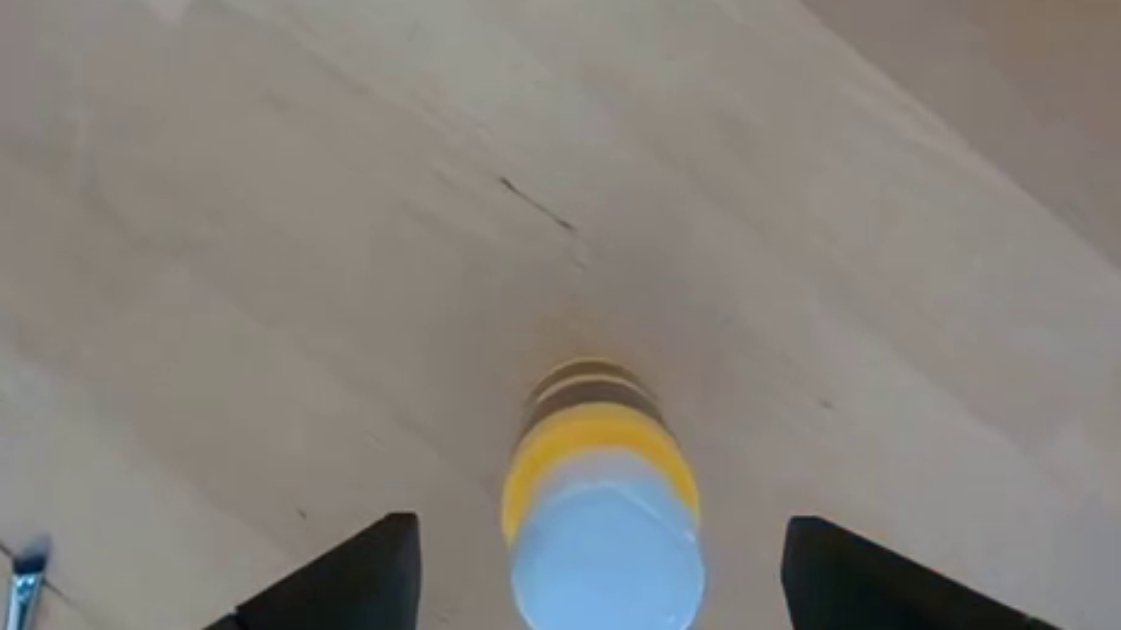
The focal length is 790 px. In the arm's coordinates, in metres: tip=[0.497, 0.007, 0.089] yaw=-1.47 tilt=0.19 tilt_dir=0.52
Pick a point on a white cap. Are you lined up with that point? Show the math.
White cap: pixel (601, 531)
Where the gripper would land: (612, 548)
Error right in the image ≈ -0.002 m
Error up in the image ≈ 0.002 m
Image right, in the arm's axes = (cos(yaw), sin(yaw)) = (cos(-1.47), sin(-1.47)) = (0.101, -0.995)
Image up, in the arm's axes = (-sin(yaw), cos(yaw)) = (0.995, 0.101)
Move = error right × image right + error up × image up = -0.002 × (0.101, -0.995) + 0.002 × (0.995, 0.101) = (0.002, 0.002) m
Target = tip + move = (0.497, 0.007) + (0.002, 0.002) = (0.499, 0.009) m
Distance to move = √(0.002² + 0.002²) = 0.003 m
Lined up (within 0.02 m)? 0.003 < 0.02, so yes
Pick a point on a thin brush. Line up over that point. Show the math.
Thin brush: pixel (18, 614)
Where the gripper would land: (612, 548)
Error right in the image ≈ -0.164 m
Error up in the image ≈ -0.059 m
Image right, in the arm's axes = (cos(yaw), sin(yaw)) = (cos(-1.47), sin(-1.47)) = (0.101, -0.995)
Image up, in the arm's axes = (-sin(yaw), cos(yaw)) = (0.995, 0.101)
Move = error right × image right + error up × image up = -0.164 × (0.101, -0.995) + (-0.059) × (0.995, 0.101) = (-0.075, 0.157) m
Target = tip + move = (0.497, 0.007) + (-0.075, 0.157) = (0.422, 0.164) m
Distance to move = √((-0.075)² + 0.157²) = 0.174 m
Lined up already (within 0.02 m)? 0.174 ≥ 0.02, so no
